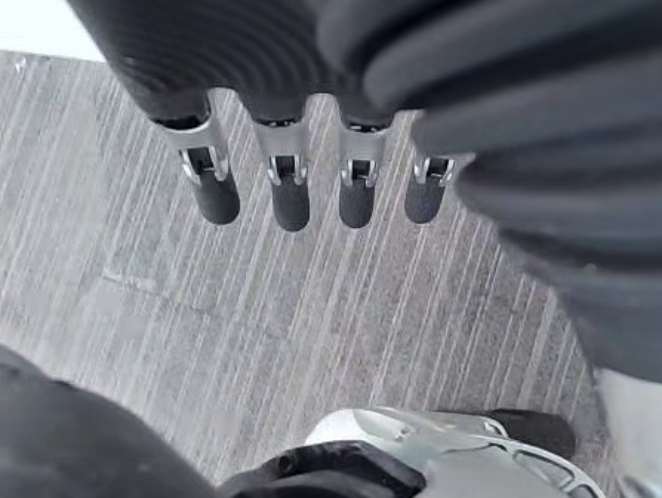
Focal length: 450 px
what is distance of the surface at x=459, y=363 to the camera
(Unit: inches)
21.4 in.

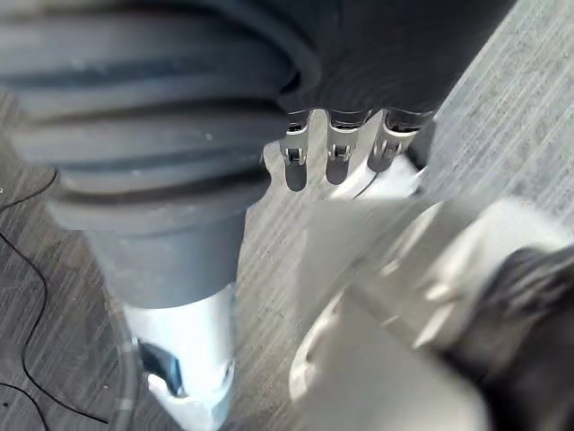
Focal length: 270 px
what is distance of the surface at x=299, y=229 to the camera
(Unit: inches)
25.4 in.

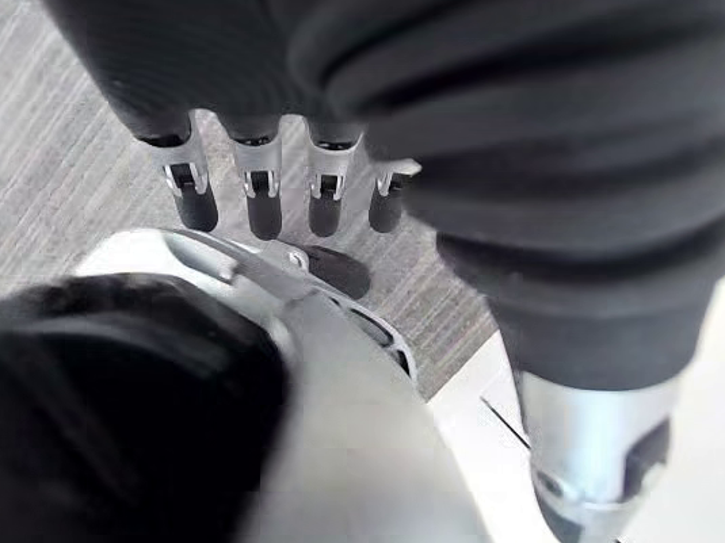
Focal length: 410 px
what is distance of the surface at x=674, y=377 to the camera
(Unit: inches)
2.9 in.

